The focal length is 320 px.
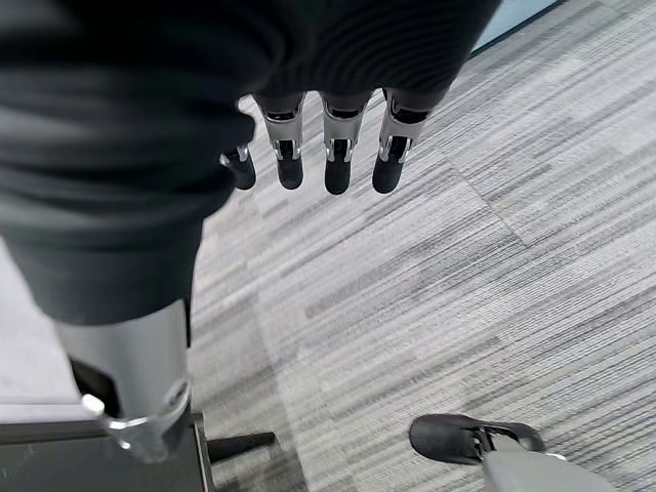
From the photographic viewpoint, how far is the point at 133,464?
341mm

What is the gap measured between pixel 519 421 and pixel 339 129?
1.816ft

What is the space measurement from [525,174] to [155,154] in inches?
29.75

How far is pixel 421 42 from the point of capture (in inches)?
3.13

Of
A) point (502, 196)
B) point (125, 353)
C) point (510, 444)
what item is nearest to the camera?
point (125, 353)

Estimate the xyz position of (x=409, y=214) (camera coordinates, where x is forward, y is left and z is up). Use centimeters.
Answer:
(70.4, -21.2, 10.2)

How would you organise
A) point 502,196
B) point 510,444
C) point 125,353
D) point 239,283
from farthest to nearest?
1. point 239,283
2. point 502,196
3. point 510,444
4. point 125,353

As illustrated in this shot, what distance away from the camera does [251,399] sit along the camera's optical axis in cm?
69.3

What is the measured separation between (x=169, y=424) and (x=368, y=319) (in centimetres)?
59.1

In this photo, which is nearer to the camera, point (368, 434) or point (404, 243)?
point (368, 434)

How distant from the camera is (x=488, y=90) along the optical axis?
74.5 centimetres

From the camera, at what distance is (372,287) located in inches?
26.53

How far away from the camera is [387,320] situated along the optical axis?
63.5 cm

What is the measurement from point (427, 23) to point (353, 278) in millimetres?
630

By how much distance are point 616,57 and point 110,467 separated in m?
1.10

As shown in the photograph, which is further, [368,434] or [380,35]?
[368,434]

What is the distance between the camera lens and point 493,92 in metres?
0.74

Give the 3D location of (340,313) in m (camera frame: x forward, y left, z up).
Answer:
(0.678, -0.060, -0.108)

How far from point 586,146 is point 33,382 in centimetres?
125.4

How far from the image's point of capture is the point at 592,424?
0.47 metres

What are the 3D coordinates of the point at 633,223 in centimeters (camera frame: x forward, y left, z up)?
(54.4, -54.5, 6.4)

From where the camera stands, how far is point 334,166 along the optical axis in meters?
0.20

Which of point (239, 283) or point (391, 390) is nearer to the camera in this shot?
point (391, 390)
